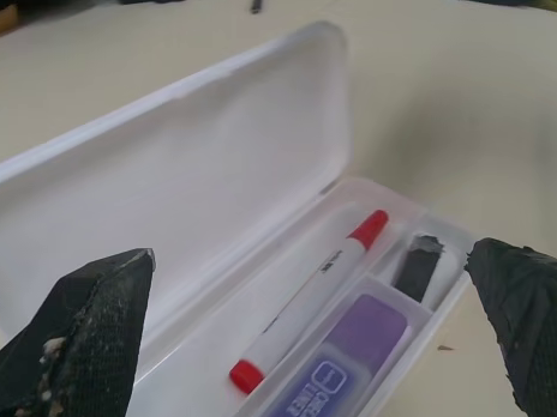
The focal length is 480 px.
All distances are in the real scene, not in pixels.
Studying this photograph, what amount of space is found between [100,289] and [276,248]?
0.596 feet

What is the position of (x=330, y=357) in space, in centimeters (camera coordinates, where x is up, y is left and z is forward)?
(-6.5, -2.3, 20.6)

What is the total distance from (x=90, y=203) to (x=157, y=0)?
44.6 cm

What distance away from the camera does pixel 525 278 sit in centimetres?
8.1

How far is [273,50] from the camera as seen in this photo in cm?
20.0

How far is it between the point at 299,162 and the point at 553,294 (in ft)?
0.602

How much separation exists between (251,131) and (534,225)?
18.4 cm

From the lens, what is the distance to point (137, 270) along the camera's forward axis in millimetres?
91

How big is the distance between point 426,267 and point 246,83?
0.133 meters

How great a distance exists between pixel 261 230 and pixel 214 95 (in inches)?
3.48

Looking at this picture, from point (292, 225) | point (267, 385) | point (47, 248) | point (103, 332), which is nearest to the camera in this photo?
point (103, 332)

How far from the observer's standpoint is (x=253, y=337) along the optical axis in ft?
0.710

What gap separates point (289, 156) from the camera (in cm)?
24.1

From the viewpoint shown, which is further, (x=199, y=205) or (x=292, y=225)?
(x=292, y=225)

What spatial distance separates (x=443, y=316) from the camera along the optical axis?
0.231 m

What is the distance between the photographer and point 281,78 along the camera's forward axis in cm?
21.2

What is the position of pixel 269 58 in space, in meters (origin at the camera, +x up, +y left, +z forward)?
(0.062, 0.004, 0.200)

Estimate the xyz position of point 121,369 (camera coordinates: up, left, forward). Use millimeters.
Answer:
(-27, 26, 79)

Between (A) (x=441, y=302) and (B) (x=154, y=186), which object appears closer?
(B) (x=154, y=186)

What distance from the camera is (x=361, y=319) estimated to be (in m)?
0.221

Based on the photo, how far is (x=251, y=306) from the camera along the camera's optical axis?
228mm

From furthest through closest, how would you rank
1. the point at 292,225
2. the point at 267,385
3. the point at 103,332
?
the point at 292,225 > the point at 267,385 > the point at 103,332
